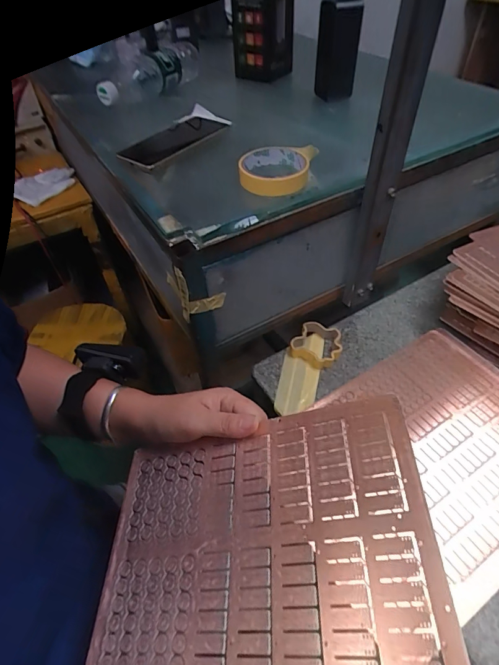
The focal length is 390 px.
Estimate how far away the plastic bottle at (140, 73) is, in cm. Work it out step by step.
Edge pixels: (96, 84), (198, 69)
Physical span: about 18.5 cm
Apparent span = sqrt((198 - 96)^2 + (84 - 69)^2) = 103 px
Depth = focal length * physical span / apparent span = 390 * 18.5 / 103 = 70.0 cm
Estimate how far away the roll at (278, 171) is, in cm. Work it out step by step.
Edge pixels: (240, 158), (317, 155)
Physical span: about 9.6 cm
Apparent span = sqrt((317 - 240)^2 + (158 - 155)^2) = 77 px
Depth = focal length * physical span / apparent span = 390 * 9.6 / 77 = 48.6 cm
